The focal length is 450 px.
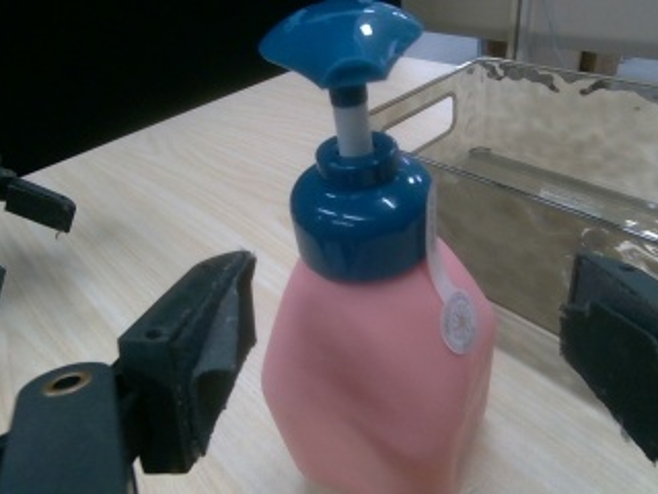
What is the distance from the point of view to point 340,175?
10.2 cm

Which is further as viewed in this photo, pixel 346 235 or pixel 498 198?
pixel 498 198

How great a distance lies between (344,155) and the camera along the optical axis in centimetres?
10.3

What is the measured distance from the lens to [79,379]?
66mm

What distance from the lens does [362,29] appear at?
76mm

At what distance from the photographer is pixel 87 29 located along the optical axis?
80.6 centimetres

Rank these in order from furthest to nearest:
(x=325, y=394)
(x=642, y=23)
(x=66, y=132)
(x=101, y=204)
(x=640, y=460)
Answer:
(x=642, y=23) > (x=66, y=132) > (x=101, y=204) > (x=640, y=460) > (x=325, y=394)

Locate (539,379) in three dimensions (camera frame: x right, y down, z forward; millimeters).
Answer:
(99, 62, 201)

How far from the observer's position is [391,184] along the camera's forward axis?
0.104 m

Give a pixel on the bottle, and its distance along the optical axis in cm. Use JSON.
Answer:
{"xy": [375, 361], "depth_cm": 11.4}

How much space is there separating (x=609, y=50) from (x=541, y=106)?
4.603 feet

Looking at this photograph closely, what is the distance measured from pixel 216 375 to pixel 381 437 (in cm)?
6.1

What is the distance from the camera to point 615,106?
0.276m

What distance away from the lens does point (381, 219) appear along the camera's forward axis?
102 millimetres

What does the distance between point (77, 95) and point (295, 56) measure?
0.887 meters

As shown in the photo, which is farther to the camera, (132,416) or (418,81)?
(418,81)

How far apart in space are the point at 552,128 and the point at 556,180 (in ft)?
0.125

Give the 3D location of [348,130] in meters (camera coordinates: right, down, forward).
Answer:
(0.004, -0.025, 0.098)
